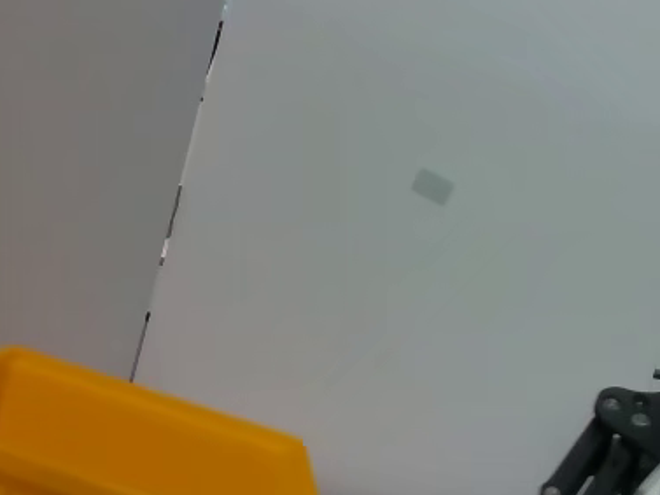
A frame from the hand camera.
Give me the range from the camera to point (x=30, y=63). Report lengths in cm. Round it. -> 64 centimetres
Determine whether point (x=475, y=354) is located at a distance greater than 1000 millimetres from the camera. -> No
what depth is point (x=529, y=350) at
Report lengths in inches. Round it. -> 32 inches
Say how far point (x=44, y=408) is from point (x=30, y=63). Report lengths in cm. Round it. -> 20 centimetres
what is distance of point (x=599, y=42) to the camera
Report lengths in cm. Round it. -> 79 centimetres
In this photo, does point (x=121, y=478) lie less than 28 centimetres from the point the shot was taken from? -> No
